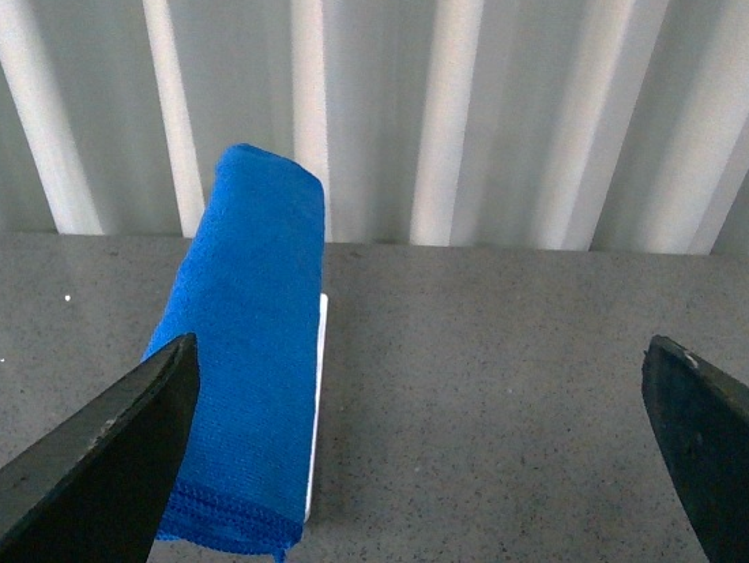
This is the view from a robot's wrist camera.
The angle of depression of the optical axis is 35 degrees.
